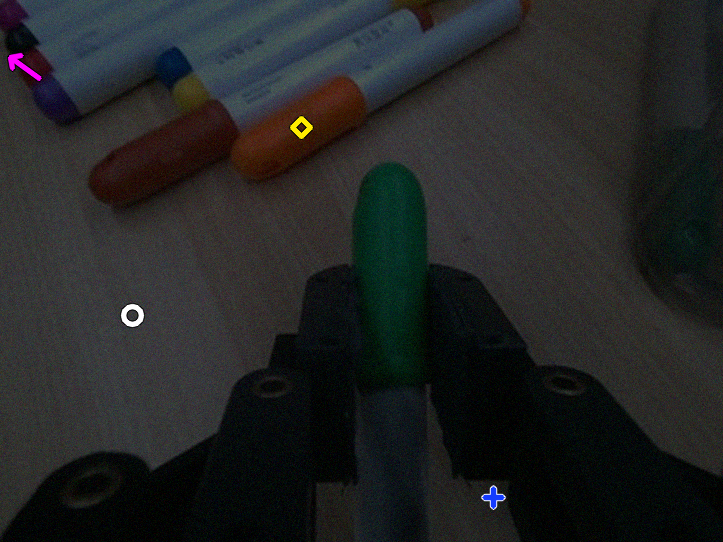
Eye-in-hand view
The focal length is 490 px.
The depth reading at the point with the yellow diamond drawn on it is 15 cm.
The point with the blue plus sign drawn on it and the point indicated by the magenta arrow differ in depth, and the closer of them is the point with the blue plus sign drawn on it.
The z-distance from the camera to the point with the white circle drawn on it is 14 cm.
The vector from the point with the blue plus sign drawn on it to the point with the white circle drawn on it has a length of 11 cm.
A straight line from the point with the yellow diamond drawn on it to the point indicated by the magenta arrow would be 12 cm long.
